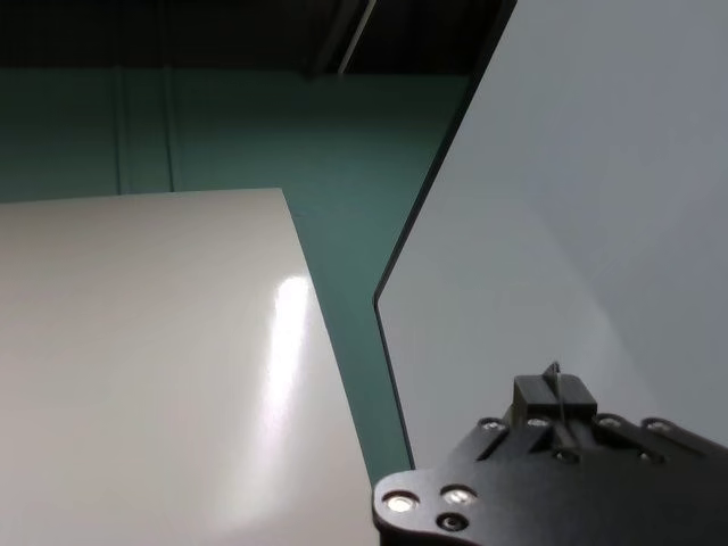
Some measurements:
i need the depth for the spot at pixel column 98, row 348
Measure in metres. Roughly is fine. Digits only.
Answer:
1.4
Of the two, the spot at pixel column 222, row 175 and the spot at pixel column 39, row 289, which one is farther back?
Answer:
spot at pixel column 222, row 175
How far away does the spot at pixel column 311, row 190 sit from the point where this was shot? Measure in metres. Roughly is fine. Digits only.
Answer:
2.0
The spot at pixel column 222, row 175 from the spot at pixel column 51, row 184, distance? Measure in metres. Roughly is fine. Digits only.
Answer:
0.4
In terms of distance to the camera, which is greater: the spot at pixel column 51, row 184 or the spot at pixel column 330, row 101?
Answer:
spot at pixel column 330, row 101
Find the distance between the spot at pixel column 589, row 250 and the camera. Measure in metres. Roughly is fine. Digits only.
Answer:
0.5
